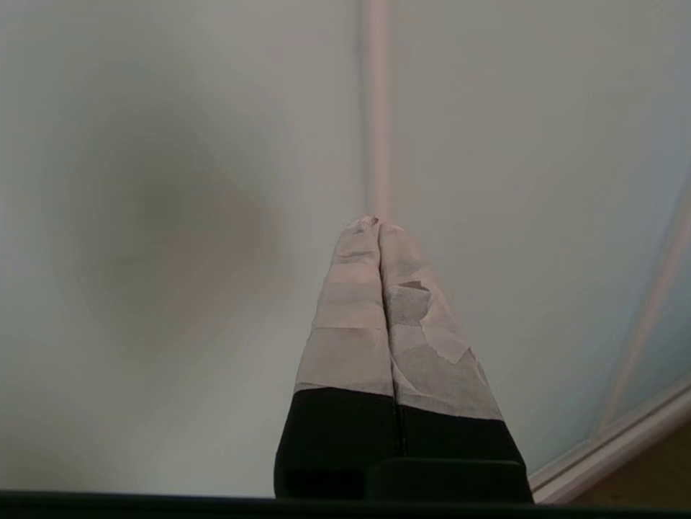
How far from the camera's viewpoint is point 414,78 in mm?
369

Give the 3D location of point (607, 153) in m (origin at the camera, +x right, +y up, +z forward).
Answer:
(0.302, 0.122, 0.541)

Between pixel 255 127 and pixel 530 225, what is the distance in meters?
0.352

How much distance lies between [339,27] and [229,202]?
14.4 centimetres

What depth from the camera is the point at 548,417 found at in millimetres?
812

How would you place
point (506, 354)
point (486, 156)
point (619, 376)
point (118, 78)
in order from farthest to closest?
point (619, 376) → point (506, 354) → point (486, 156) → point (118, 78)

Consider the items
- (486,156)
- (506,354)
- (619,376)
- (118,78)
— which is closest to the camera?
(118,78)

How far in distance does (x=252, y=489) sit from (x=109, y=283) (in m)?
0.299

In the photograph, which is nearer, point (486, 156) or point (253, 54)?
point (253, 54)

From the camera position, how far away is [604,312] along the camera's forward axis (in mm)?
729

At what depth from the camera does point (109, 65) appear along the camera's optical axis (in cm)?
25.8

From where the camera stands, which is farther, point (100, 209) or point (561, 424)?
point (561, 424)

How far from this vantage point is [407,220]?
434 mm

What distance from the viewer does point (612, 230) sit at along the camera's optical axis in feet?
2.054

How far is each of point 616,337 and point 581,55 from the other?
1.716ft

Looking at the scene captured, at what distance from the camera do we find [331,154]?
1.186ft

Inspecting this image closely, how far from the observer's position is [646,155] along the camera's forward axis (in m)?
0.583

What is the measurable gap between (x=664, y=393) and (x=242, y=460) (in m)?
1.012

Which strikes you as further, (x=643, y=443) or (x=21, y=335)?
(x=643, y=443)

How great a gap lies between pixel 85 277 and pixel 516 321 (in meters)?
0.508

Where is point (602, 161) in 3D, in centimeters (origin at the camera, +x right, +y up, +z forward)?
(29.8, 11.3, 54.5)

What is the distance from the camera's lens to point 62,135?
26.2 cm

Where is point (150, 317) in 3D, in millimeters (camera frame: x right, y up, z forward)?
(-147, -44, 345)
